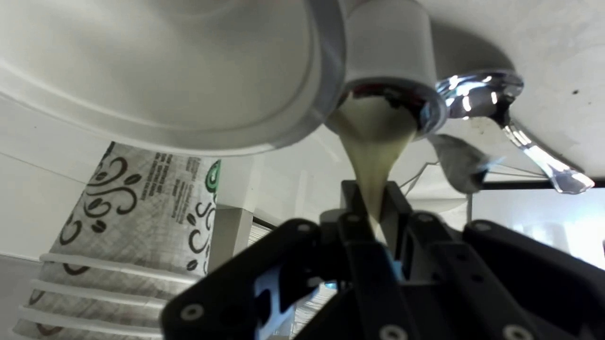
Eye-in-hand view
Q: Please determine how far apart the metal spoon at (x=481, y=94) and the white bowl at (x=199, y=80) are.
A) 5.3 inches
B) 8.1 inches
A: A
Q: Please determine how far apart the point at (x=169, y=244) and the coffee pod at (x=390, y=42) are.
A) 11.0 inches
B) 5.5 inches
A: B
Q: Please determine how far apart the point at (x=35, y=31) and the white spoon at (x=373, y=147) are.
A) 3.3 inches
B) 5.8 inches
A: B
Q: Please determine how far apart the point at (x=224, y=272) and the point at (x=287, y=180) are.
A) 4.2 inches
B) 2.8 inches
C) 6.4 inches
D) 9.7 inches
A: D
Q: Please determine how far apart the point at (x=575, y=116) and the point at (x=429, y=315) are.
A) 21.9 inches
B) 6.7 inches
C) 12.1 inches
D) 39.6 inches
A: B
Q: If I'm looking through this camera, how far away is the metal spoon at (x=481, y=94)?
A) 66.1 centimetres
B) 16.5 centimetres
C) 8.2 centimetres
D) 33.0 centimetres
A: B
